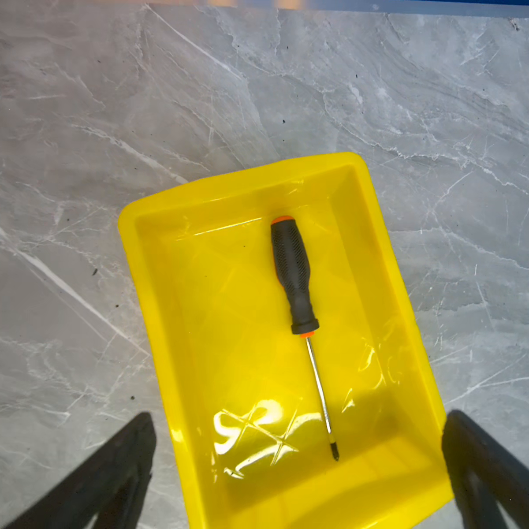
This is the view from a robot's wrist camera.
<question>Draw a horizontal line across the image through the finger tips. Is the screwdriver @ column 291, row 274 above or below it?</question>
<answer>The screwdriver @ column 291, row 274 appears above the finger tips in the image.</answer>
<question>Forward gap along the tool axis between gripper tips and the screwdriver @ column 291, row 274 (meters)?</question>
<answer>Around 0.16 m forward.</answer>
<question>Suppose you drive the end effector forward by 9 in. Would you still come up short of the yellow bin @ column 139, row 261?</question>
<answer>no</answer>
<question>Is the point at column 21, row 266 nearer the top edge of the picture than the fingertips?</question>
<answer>Yes.</answer>
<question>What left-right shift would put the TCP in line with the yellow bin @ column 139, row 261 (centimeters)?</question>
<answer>Around 11 cm left.</answer>
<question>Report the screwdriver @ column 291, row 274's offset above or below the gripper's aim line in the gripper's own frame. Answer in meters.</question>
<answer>The gripper should go 0.04 m down.</answer>
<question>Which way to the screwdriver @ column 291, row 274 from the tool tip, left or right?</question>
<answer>Looks like left.</answer>
